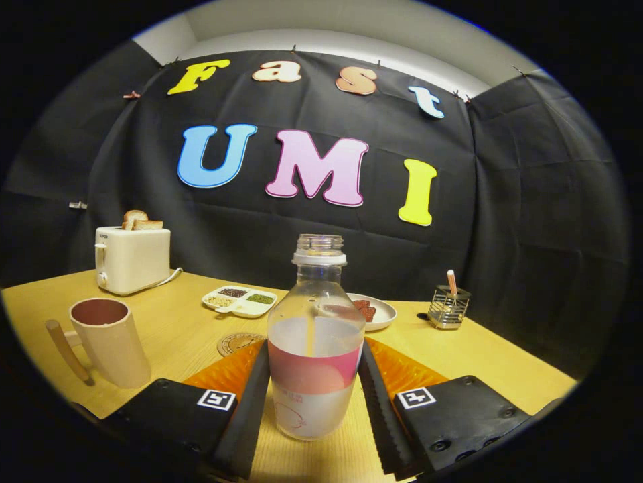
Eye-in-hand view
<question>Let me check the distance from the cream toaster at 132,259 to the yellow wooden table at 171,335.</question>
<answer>roughly 25.2 cm</answer>
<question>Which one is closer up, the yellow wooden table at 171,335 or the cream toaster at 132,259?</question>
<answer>the yellow wooden table</answer>
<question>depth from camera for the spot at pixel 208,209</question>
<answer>roughly 69.8 cm</answer>
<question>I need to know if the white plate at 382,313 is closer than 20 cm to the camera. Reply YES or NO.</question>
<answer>NO</answer>
